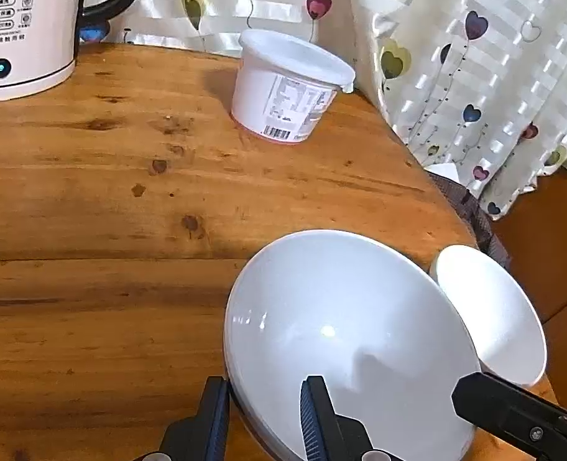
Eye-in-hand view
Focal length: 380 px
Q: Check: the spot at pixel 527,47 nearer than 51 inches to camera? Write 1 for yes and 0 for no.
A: 1
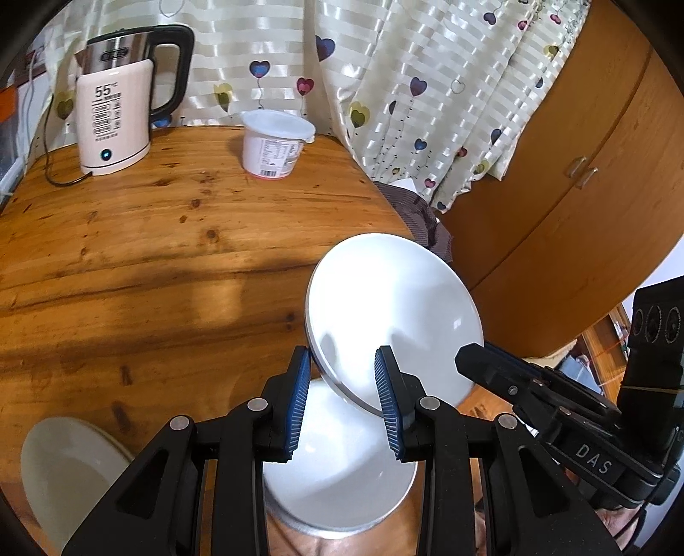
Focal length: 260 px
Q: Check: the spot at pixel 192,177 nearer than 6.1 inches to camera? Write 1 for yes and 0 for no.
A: 0
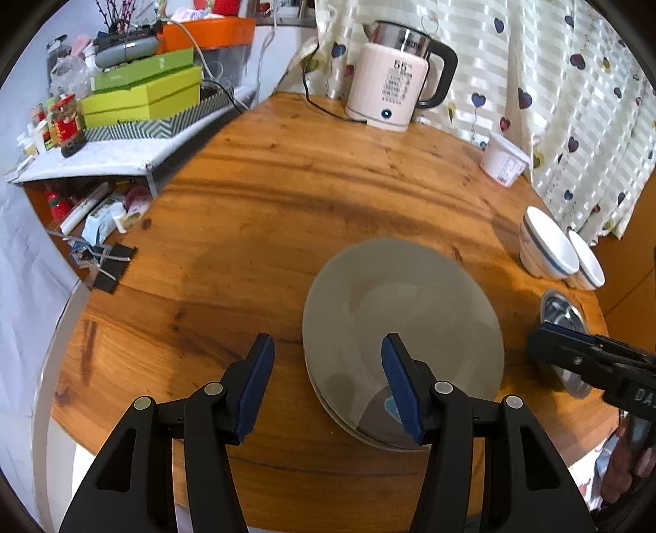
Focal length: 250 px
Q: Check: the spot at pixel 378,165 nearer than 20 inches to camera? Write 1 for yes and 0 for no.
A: 1
